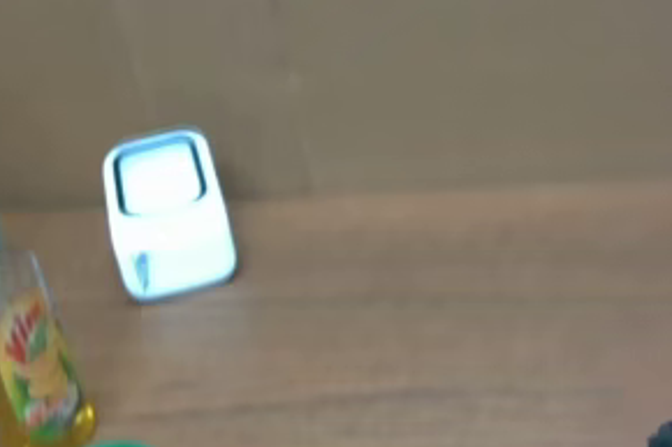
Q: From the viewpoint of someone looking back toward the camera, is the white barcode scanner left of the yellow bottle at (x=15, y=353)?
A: Yes.
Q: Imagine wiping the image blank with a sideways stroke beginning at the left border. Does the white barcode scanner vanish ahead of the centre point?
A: Yes.
